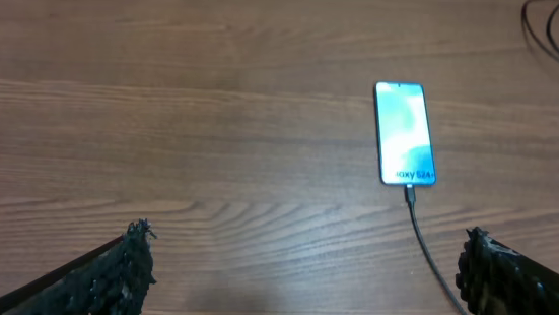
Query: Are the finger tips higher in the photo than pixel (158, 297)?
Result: yes
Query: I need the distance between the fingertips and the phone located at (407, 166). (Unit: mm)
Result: 377
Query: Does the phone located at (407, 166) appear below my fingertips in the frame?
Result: no
